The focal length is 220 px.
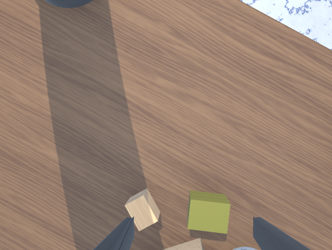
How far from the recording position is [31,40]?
0.766 ft

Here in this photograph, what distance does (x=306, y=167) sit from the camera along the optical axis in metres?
0.214

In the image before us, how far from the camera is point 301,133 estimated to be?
0.702ft

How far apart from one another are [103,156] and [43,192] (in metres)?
0.075

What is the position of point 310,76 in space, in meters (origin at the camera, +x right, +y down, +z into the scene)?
(0.140, -0.046, 0.212)

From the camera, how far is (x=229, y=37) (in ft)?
0.715

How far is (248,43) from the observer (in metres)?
0.216

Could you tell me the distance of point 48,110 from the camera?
234 mm

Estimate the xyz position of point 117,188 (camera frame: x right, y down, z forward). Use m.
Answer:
(-0.050, 0.065, 0.230)

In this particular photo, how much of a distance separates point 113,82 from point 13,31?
0.116 metres

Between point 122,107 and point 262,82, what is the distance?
0.460 feet

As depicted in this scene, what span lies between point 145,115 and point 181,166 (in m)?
0.063

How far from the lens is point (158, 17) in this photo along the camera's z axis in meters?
0.223

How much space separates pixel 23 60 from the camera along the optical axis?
0.235 metres

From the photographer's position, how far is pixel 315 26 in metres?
0.874

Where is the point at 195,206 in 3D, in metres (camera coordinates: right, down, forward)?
(0.026, 0.072, 0.197)

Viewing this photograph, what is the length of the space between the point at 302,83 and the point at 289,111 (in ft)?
0.096
